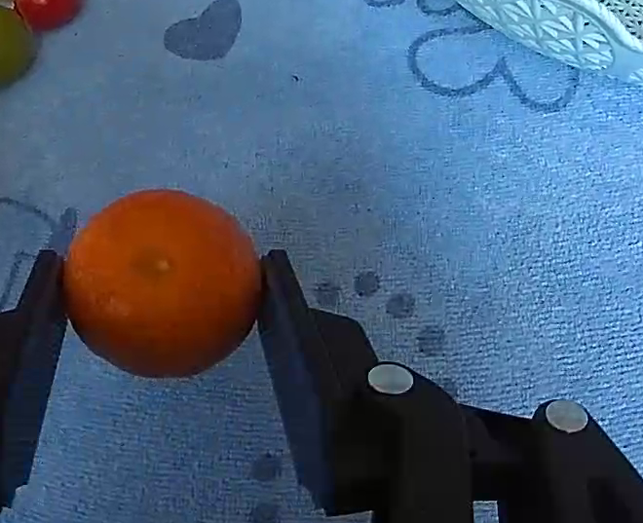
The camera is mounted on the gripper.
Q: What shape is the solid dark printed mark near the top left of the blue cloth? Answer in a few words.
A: A heart shape
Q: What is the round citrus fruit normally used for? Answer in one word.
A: Eating
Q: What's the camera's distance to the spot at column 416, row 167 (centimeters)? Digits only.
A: 18.3
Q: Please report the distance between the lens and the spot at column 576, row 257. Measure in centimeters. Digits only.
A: 16.2
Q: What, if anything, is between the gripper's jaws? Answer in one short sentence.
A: A round orange citrus fruit is between the jaws.
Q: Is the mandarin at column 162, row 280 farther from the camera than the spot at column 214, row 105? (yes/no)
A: No.
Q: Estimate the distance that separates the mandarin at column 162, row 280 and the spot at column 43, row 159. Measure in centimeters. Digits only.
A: 12.0
